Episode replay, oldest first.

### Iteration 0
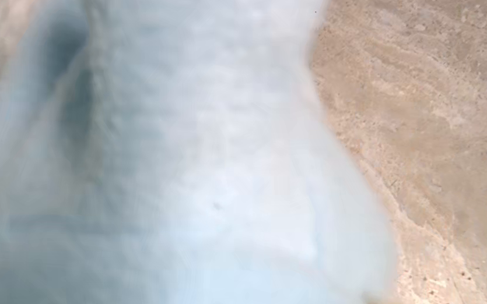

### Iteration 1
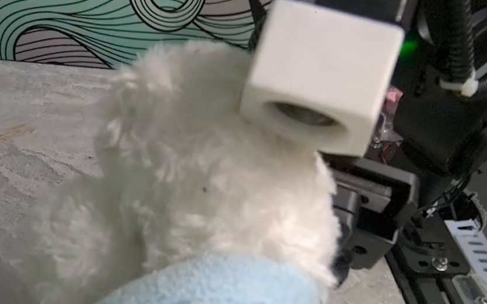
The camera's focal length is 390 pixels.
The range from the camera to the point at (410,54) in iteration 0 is twenty-nine centimetres.

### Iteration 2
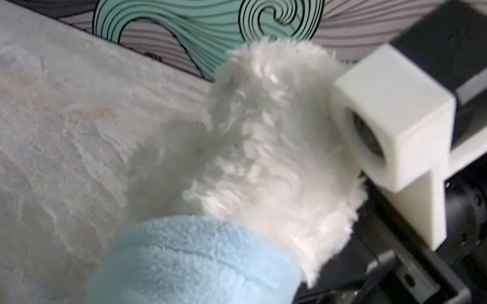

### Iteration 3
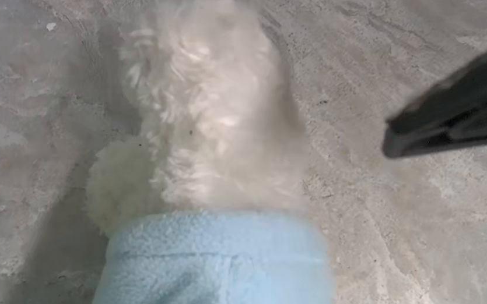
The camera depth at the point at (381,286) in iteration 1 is thirty-eight centimetres.

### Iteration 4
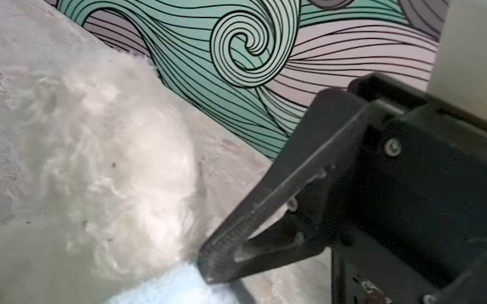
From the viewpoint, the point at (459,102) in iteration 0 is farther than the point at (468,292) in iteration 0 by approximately six centimetres.
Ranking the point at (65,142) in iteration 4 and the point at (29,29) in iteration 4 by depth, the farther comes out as the point at (29,29) in iteration 4.
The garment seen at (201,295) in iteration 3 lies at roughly ten centimetres from the camera.
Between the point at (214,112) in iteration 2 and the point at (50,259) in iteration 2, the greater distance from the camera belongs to the point at (50,259) in iteration 2.
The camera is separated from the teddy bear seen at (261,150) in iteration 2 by fourteen centimetres.
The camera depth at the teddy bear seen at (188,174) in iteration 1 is eleven centimetres.
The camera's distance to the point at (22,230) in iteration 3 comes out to twenty-five centimetres.
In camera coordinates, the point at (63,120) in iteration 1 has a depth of forty-eight centimetres.
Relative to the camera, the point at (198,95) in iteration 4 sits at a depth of sixty-six centimetres.
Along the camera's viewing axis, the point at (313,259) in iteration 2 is fourteen centimetres out.
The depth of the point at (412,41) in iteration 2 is thirteen centimetres.
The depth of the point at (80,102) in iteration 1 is fifty-one centimetres.
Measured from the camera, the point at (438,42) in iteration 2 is thirteen centimetres away.
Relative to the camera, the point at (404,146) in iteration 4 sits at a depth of fourteen centimetres.
